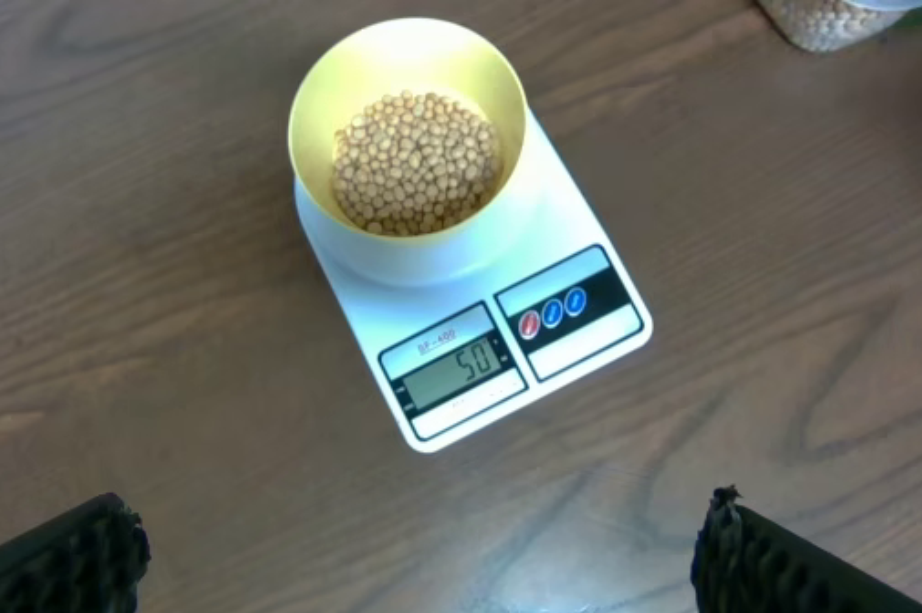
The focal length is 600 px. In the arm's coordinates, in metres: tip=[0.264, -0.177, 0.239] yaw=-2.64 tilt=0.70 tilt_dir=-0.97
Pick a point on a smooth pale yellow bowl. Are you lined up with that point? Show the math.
Smooth pale yellow bowl: at (426, 55)
Going straight down, the gripper lands at: (456, 491)
Error right in the image ≈ -0.013 m
Error up in the image ≈ 0.226 m
Image right, in the arm's axes = (cos(yaw), sin(yaw)) = (cos(-2.64), sin(-2.64)) = (-0.877, -0.481)
Image up, in the arm's axes = (-sin(yaw), cos(yaw)) = (0.481, -0.877)
Move = error right × image right + error up × image up = -0.013 × (-0.877, -0.481) + 0.226 × (0.481, -0.877) = (0.120, -0.192) m
Goal = tip + move = (0.264, -0.177) + (0.120, -0.192) = (0.384, -0.369) m
Length of the move = √(0.120² + (-0.192)²) = 0.226 m
Lined up (within 0.02 m)? 0.226 ≥ 0.02, so no
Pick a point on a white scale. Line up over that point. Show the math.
White scale: at (479, 340)
Going straight down, the gripper lands at: (456, 491)
Error right in the image ≈ 0.014 m
Error up in the image ≈ 0.081 m
Image right, in the arm's axes = (cos(yaw), sin(yaw)) = (cos(-2.64), sin(-2.64)) = (-0.877, -0.481)
Image up, in the arm's axes = (-sin(yaw), cos(yaw)) = (0.481, -0.877)
Move = error right × image right + error up × image up = 0.014 × (-0.877, -0.481) + 0.081 × (0.481, -0.877) = (0.027, -0.078) m
Goal = tip + move = (0.264, -0.177) + (0.027, -0.078) = (0.291, -0.255) m
Length of the move = √(0.027² + (-0.078)²) = 0.083 m
Lined up already (within 0.02 m)? 0.083 ≥ 0.02, so no
